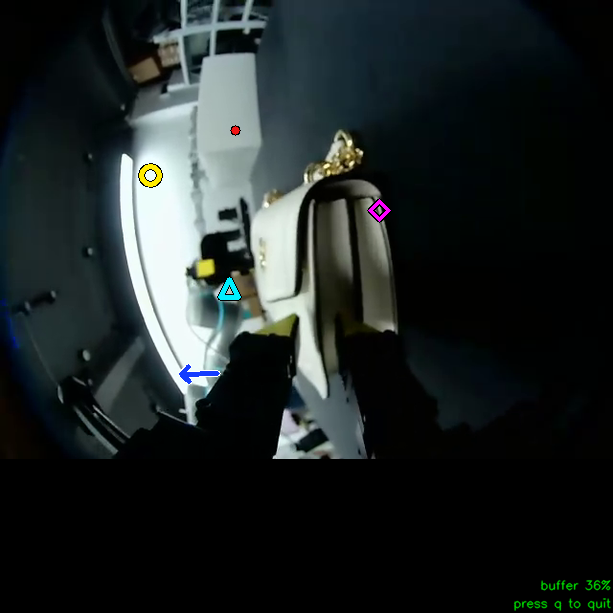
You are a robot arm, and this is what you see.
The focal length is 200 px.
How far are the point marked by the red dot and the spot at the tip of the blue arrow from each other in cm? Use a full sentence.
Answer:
The direct distance between the point marked by the red dot and the spot at the tip of the blue arrow works out to 347 cm.
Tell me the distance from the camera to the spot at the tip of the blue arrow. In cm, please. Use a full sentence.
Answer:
The spot at the tip of the blue arrow lies at roughly 209 cm from the camera.
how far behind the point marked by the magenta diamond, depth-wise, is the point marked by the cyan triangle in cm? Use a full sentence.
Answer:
The depth gap between the point marked by the magenta diamond and the farther point marked by the cyan triangle is 229 cm.
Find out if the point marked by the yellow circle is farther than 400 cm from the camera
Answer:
Nope.
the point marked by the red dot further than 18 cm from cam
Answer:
Yep.
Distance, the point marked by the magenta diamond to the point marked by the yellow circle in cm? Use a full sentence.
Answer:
The point marked by the magenta diamond and the point marked by the yellow circle are 312 cm apart.
